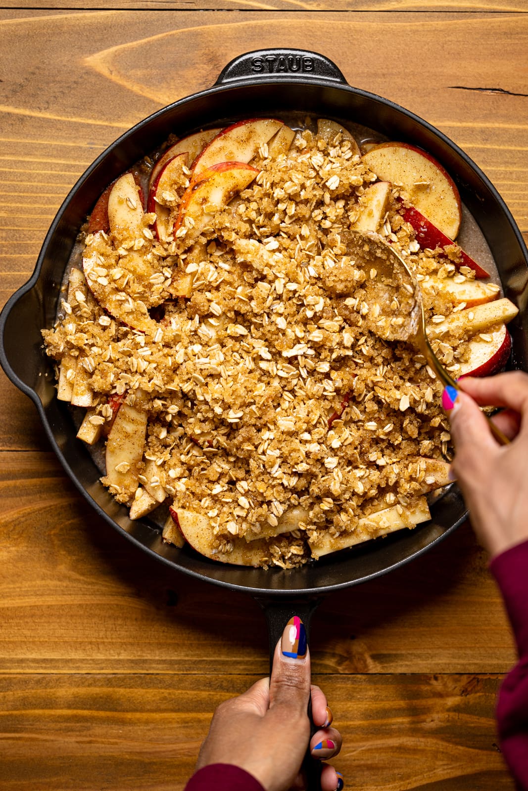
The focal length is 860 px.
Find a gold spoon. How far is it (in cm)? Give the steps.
Location: (397, 301)
Edges: (351, 230), (501, 444)
Size in the image = √((501 - 351)² + (444 - 230)²) = 261 px
Actual size ≈ 15.7 cm
Distance = focal length × actual size / size in the image = 860 × 15.7 / 261 = 51.7 cm
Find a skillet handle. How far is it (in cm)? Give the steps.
Location: (280, 66)
Edges: (221, 69), (336, 66)
Size in the image = √((336 - 221)² + (69 - 66)²) = 115 px
Actual size ≈ 7.0 cm
Distance = focal length × actual size / size in the image = 860 × 7.0 / 115 = 52.3 cm
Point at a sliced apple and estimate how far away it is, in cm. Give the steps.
Location: (371, 528)
Edges: (311, 549), (428, 508)
Size in the image = √((428 - 311)² + (549 - 508)²) = 124 px
Actual size ≈ 7.5 cm
Distance = focal length × actual size / size in the image = 860 × 7.5 / 124 = 52.0 cm
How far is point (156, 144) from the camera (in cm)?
55.1
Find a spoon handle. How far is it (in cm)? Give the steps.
Location: (454, 384)
Edges: (423, 344), (506, 444)
Size in the image = √((506 - 423)² + (444 - 344)²) = 130 px
Actual size ≈ 6.7 cm
Distance = focal length × actual size / size in the image = 860 × 6.7 / 130 = 44.3 cm
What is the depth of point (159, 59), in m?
0.57
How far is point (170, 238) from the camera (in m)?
0.53
